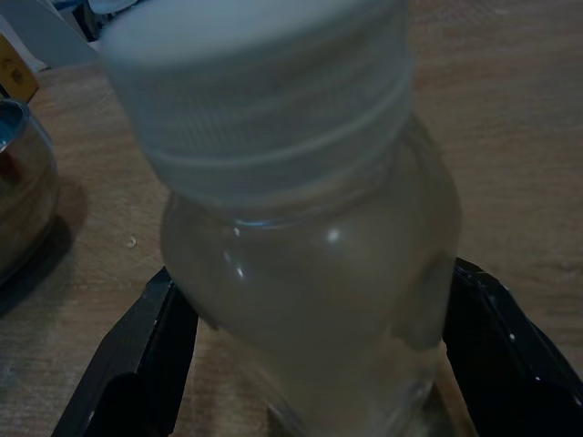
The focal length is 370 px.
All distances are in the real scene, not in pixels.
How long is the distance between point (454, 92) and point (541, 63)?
6.4 centimetres

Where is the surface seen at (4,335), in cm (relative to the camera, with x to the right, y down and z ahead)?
(-13.7, 5.5, 17.0)

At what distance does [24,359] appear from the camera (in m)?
0.158

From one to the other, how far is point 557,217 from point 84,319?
0.697 ft

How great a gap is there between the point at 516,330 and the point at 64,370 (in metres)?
0.165

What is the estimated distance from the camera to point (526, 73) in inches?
9.29

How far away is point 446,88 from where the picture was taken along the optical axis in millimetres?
245

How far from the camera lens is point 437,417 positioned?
9.8 centimetres

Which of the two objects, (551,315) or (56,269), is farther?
(56,269)

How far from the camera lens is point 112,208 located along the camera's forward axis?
0.751ft

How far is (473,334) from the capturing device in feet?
0.256

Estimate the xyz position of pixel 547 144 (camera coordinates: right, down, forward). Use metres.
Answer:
(0.129, -0.038, 0.182)

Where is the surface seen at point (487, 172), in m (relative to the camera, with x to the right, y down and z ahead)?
(0.096, -0.023, 0.176)

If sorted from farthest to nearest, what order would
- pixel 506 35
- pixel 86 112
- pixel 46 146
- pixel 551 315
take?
pixel 86 112, pixel 506 35, pixel 46 146, pixel 551 315

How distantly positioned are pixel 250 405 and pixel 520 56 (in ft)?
0.930

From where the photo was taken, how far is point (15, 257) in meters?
0.188

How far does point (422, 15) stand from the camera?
1.165 feet

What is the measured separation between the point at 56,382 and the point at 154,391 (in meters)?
0.109

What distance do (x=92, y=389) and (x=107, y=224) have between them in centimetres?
17.3

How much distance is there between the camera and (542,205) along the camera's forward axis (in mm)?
154

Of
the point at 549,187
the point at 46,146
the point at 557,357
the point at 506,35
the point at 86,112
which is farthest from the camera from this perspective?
the point at 86,112

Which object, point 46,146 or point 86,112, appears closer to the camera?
point 46,146

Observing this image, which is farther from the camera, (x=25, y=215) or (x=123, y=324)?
(x=25, y=215)
